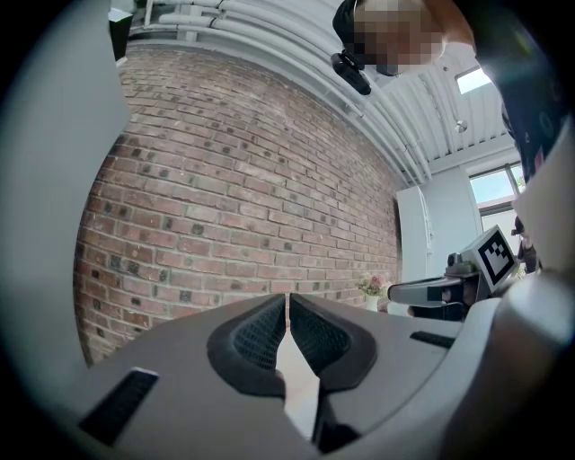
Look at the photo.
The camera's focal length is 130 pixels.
[request] Please tell me the depth of the surface at (280, 196) as seen from the camera. Tell me briefly.
[reply] 63.0 cm.
[request] Identify whichever of the surface at (408, 207) and the surface at (263, 144) lies farther from the camera. Tell me briefly.
[reply] The surface at (408, 207), by depth.
[request] Depth of the surface at (351, 134) from the viewer? Tell me briefly.
[reply] That's 115.5 cm.
[request] I'd like the distance from the camera to the surface at (355, 181). Tell me briefly.
[reply] 99.1 cm, roughly.
[request] Which one is farther, camera-wise: the surface at (380, 299) or the surface at (318, 251)? Tell me briefly.
[reply] The more distant is the surface at (380, 299).
